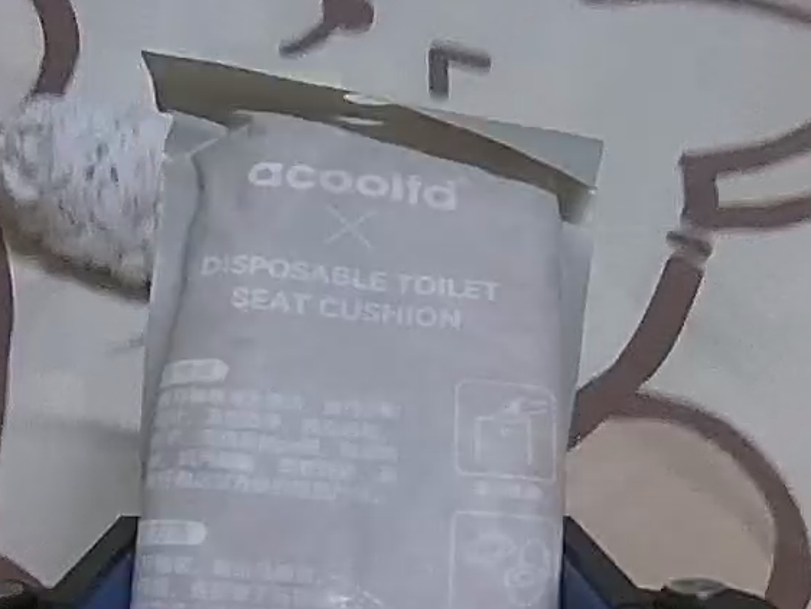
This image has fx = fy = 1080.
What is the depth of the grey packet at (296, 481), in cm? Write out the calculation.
Physical size ≈ 5.7 cm
Edge pixels: (144, 473), (562, 496)
Apparent size = √((562 - 144)² + (496 - 473)²) = 419 px
Depth = focal length · physical size / apparent size = 1080 · 5.7 / 419 = 14.7 cm
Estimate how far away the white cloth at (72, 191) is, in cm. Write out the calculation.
Physical size ≈ 4.4 cm
Edge pixels: (61, 259), (88, 101)
Apparent size = √((88 - 61)² + (259 - 101)²) = 160 px
Depth = focal length · physical size / apparent size = 1080 · 4.4 / 160 = 29.7 cm
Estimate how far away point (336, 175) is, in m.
0.166
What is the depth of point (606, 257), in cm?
32.3
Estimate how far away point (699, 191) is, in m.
0.346
